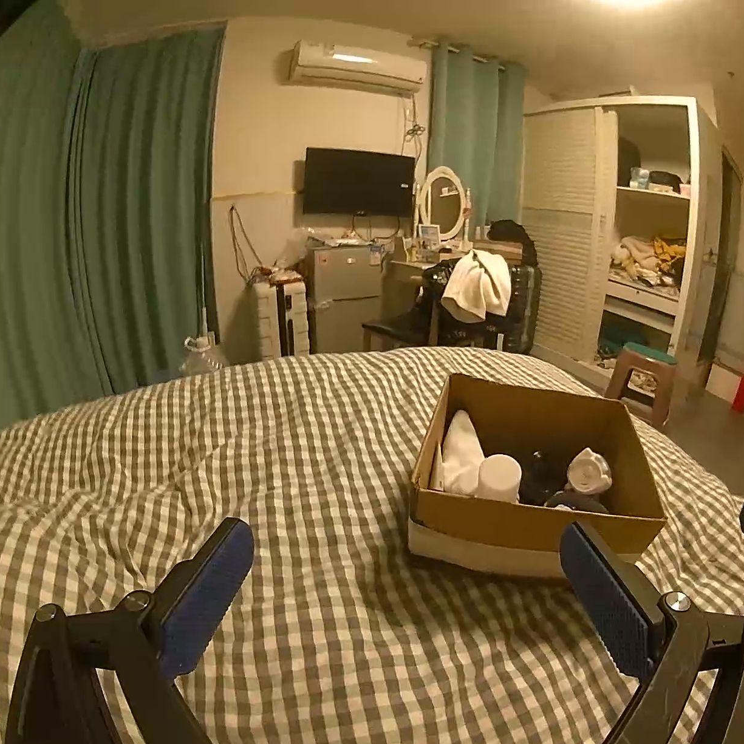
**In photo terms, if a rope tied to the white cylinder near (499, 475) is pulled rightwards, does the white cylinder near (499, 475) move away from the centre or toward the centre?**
away from the centre

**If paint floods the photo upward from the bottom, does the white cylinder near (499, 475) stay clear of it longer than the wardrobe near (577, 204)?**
no

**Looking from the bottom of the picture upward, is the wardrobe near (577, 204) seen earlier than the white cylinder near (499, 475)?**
no

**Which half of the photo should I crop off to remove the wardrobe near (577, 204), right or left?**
right

